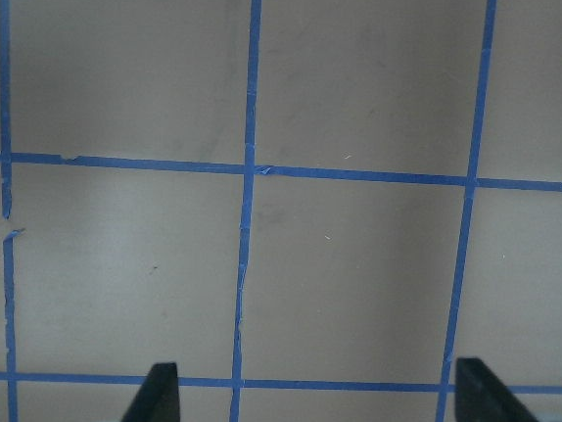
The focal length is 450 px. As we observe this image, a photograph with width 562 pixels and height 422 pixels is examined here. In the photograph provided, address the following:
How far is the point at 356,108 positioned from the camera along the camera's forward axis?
0.466m

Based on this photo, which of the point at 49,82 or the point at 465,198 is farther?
the point at 465,198

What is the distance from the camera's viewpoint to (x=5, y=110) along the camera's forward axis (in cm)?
44.6

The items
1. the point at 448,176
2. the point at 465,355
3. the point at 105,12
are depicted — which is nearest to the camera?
the point at 105,12

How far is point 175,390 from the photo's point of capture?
0.463 ft

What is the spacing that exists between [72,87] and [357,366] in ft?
1.384

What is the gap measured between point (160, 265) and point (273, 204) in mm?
137

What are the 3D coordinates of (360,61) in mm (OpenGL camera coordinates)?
(81, 152, -458)

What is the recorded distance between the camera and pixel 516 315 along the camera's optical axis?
51.4cm

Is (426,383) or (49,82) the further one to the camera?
(426,383)

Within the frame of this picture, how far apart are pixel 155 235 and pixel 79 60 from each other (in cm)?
18.8

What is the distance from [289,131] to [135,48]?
0.563ft

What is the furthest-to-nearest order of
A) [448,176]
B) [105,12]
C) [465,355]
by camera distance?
[465,355] > [448,176] > [105,12]

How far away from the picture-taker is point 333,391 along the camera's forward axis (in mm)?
516

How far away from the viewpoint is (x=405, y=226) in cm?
49.0

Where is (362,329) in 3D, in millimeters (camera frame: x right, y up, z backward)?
(91, -131, -506)

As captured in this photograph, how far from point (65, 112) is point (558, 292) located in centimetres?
56.4

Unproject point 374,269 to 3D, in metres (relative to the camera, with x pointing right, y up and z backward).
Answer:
(0.102, -0.064, -0.495)

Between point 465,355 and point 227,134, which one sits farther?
point 465,355

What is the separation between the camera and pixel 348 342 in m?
0.507

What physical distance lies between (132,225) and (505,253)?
0.404m

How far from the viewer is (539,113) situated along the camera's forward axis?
0.477 meters

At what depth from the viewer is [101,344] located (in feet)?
1.610
